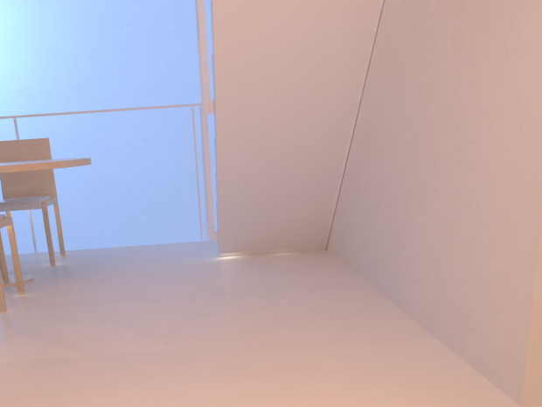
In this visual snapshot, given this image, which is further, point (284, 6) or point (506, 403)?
point (284, 6)

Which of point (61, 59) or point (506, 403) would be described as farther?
point (61, 59)

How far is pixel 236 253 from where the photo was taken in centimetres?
250

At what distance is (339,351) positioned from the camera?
131 centimetres

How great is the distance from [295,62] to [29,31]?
7.47m

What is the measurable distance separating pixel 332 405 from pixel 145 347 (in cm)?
50

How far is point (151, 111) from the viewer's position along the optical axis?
8873 millimetres

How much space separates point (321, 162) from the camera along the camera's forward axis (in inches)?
85.4

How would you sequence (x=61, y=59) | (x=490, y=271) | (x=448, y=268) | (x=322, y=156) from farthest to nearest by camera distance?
(x=61, y=59)
(x=322, y=156)
(x=448, y=268)
(x=490, y=271)

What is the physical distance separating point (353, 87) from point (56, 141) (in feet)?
24.1

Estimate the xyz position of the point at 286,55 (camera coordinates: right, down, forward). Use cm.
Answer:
(3, -32, 185)

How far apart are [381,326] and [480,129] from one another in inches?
17.9

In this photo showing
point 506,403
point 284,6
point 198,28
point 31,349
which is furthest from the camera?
point 198,28

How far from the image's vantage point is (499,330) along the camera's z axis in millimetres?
1081

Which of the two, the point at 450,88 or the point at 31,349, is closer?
the point at 450,88

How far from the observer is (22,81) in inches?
343

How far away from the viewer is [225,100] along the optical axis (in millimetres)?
1935

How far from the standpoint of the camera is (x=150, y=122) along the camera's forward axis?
888cm

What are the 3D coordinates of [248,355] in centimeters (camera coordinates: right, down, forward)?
(-4, 27, 131)

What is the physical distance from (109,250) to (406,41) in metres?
1.57

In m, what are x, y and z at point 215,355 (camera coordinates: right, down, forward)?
(-0.10, 0.27, 1.32)

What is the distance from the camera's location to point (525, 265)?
3.31 ft

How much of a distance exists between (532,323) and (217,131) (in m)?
1.19
